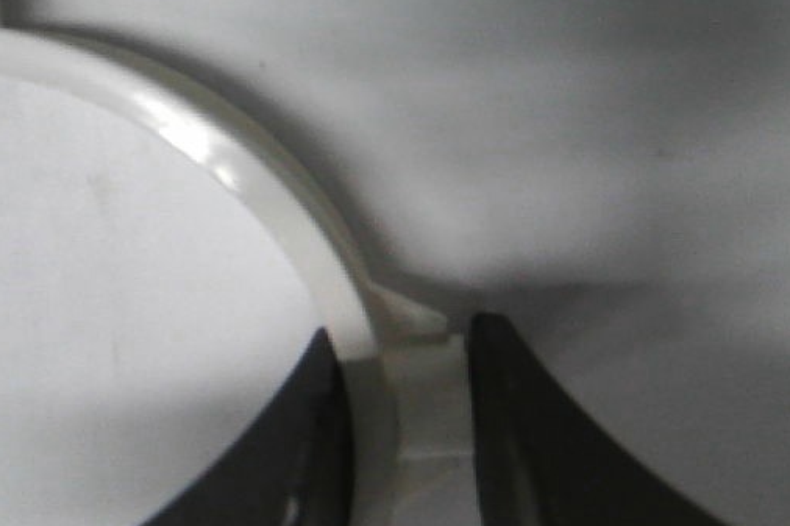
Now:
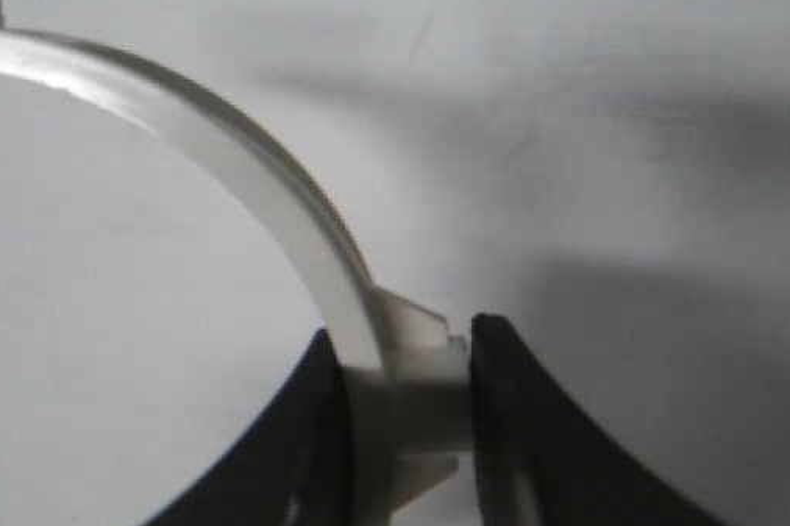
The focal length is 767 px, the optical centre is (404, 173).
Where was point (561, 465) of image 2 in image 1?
on the gripper
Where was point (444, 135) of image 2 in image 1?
out of view
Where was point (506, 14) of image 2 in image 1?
out of view
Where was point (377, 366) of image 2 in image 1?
moved
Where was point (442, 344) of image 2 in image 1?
moved
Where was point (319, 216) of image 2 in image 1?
moved
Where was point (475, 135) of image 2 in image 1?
out of view
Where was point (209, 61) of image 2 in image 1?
out of view
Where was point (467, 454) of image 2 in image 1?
on the gripper
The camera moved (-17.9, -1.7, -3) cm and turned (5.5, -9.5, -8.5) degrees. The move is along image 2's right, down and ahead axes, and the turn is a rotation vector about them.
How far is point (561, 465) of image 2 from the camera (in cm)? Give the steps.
Same point in image 1: it moves with the camera, so can't triangulate
Estimated depth ≈ 7.3 cm
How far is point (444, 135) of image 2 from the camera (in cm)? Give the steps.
Same point in image 1: out of view, so can't triangulate
Estimated depth ≈ 18.3 cm
